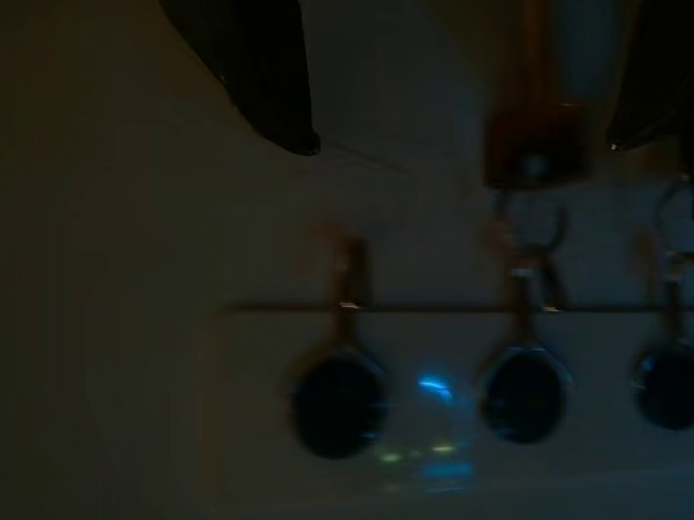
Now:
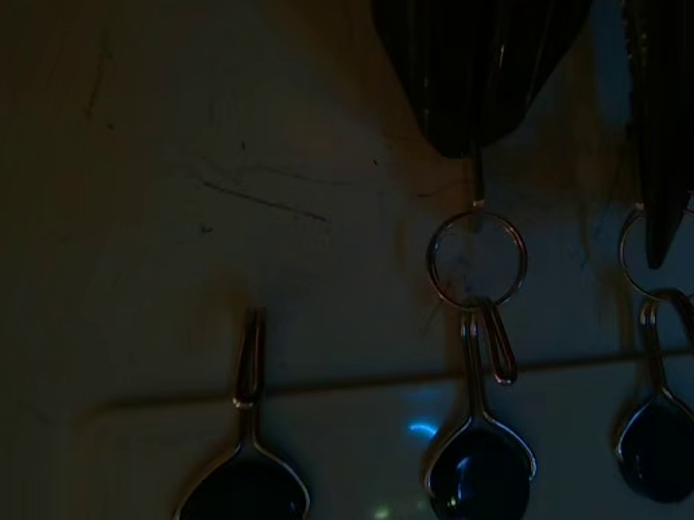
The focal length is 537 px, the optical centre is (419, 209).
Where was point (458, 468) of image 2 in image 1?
[506, 383]
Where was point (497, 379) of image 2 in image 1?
[545, 314]
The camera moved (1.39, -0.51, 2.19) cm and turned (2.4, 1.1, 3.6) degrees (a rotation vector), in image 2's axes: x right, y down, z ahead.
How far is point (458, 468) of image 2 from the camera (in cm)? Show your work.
In image 1: (506, 383)
Lens distortion: small
Without the rotation = (506, 383) rotated by (-2.4, -1.1, -3.6) degrees = (508, 402)
Shift in y = 402 − 468 = -66 px
Pixels from centre = 402 − 209 = 193 px
Depth = (focal length × move down − pixels from centre × move ahead) / shift = (537 × (-0.51) − 193 × 2.19) / (-66) = (-273.87 − 422.67) / (-66) = -696.54 / (-66) = 10.6 cm
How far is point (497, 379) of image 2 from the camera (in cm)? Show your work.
In image 1: (545, 314)
Lens distortion: small
Without the rotation = (545, 314) rotated by (-2.4, -1.1, -3.6) degrees = (542, 329)
Shift in y = 329 − 379 = -50 px
Pixels from centre = 329 − 209 = 120 px
Depth = (focal length × move down − pixels from centre × move ahead) / shift = (537 × (-0.51) − 120 × 2.19) / (-50) = (-273.87 − 262.8) / (-50) = -536.67 / (-50) = 10.7 cm
